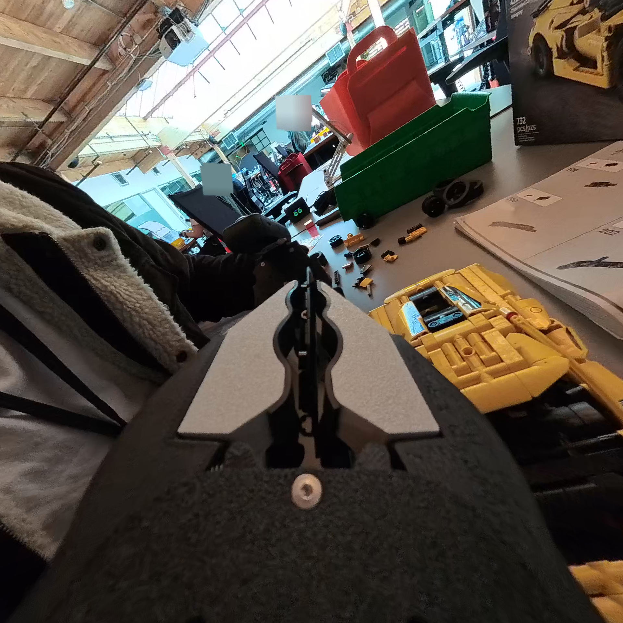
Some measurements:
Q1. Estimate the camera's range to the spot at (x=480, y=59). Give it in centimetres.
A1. 67.9 centimetres

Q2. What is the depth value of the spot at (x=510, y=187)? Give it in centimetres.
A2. 37.8 centimetres

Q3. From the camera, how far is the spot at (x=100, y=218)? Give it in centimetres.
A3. 33.2 centimetres

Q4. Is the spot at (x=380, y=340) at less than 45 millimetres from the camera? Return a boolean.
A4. false

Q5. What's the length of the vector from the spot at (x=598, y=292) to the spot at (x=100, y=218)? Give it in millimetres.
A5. 505 millimetres

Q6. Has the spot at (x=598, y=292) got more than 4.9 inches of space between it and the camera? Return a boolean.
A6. true

